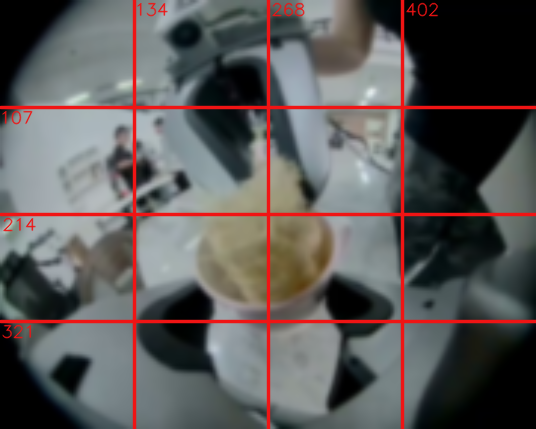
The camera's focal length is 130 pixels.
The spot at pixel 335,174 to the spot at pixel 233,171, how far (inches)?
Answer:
It's about 16.7 inches.
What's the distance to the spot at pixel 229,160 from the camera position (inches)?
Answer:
It's 2.4 inches away.
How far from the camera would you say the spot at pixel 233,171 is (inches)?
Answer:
The depth is 2.5 inches.
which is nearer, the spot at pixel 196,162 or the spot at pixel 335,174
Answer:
The nearer one is the spot at pixel 196,162.
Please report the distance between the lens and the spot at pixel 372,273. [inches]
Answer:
4.6 inches, roughly.
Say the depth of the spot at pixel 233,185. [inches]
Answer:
Around 2.5 inches.
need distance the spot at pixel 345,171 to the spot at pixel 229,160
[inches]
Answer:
Approximately 17.9 inches.
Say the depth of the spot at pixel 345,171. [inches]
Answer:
Around 15.4 inches.
